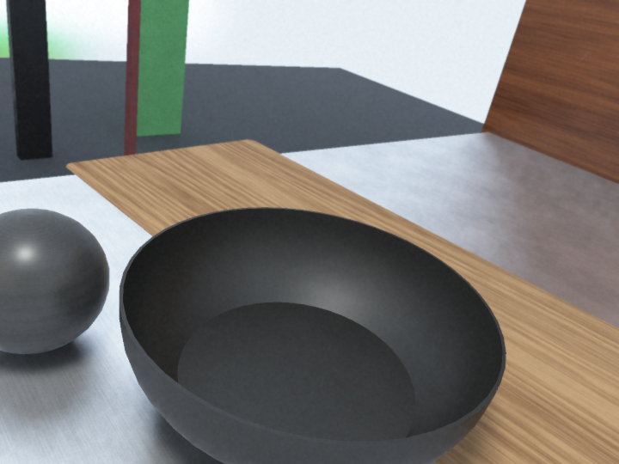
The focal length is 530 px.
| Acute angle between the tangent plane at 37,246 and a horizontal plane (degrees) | 34 degrees |
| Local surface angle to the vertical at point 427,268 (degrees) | 5 degrees |
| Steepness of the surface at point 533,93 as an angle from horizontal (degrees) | 90 degrees |
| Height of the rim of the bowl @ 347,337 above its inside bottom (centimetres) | 4.9 centimeters |
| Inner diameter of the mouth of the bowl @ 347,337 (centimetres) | 16.6 centimeters |
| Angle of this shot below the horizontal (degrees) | 27 degrees |
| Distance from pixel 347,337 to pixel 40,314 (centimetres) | 15.4 centimeters |
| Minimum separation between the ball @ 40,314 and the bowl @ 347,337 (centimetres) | 1.4 centimeters |
